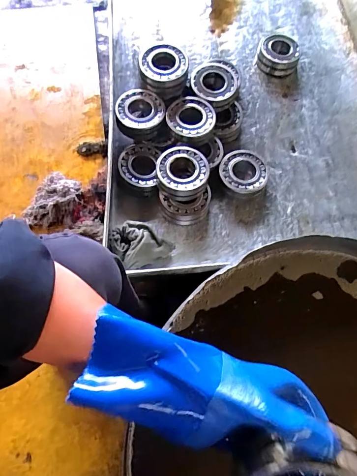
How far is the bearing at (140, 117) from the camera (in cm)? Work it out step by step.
Endpoints: (140, 88), (140, 141)
Real span ~ 11.8 cm
Apparent span = 141 - 88 = 53 px
Focal length ~ 340 px
Distance from the camera = focal length * real span / apparent span = 340 * 11.8 / 53 = 75.7 cm
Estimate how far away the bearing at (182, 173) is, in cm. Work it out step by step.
Endpoints: (183, 146), (183, 201)
Real span ~ 11.9 cm
Apparent span = 201 - 146 = 55 px
Distance from the camera = focal length * real span / apparent span = 340 * 11.9 / 55 = 73.6 cm
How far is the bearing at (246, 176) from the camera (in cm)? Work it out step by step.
Endpoints: (218, 173), (268, 173)
Real span ~ 11.2 cm
Apparent span = 268 - 218 = 50 px
Distance from the camera = focal length * real span / apparent span = 340 * 11.2 / 50 = 76.2 cm
